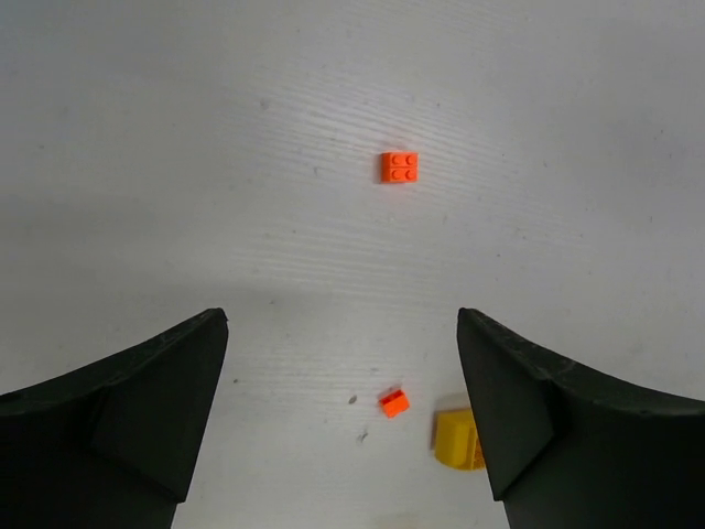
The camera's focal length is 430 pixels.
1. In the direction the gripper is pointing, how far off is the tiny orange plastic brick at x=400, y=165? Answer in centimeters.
10.5cm
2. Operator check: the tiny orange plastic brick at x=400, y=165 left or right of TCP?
right
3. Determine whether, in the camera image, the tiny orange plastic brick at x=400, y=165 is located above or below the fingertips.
above
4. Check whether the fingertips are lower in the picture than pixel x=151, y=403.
no
